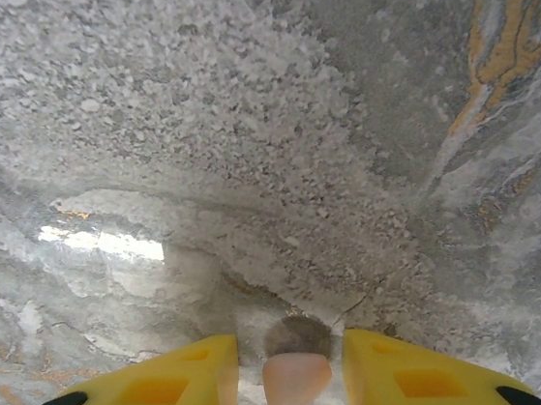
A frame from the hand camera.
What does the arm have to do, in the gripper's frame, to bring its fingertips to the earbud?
0.1 inches to the right, 0.1 inches down, 0.3 inches back
